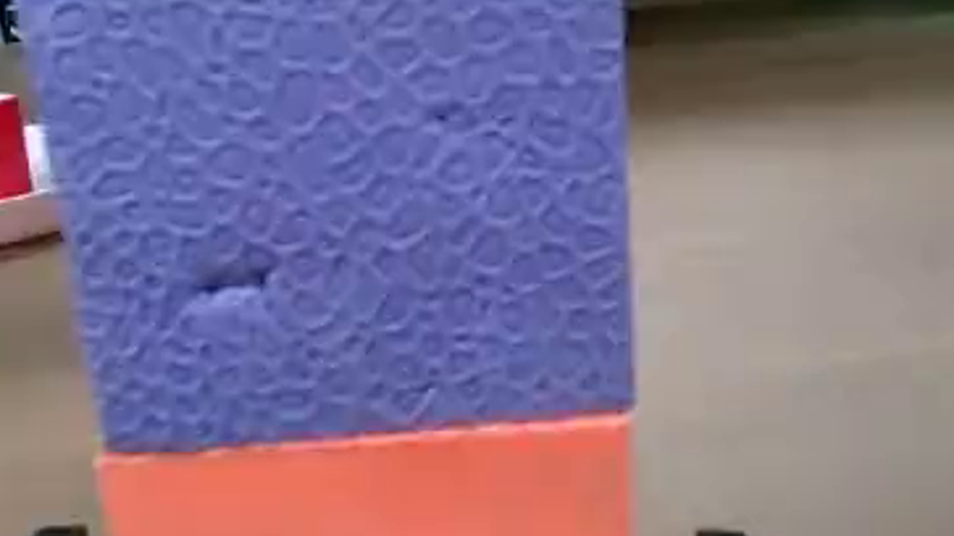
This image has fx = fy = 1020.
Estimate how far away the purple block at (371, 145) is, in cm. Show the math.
Physical size ≈ 5.8 cm
Edges: (59, 173), (625, 124)
Apparent size = √((625 − 59)² + (173 − 124)²) = 568 px
Distance from the camera = focal length × physical size / apparent size = 1020 × 5.8 / 568 = 10.4 cm
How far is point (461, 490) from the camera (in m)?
0.112
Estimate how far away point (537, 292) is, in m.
0.107
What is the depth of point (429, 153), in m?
0.103
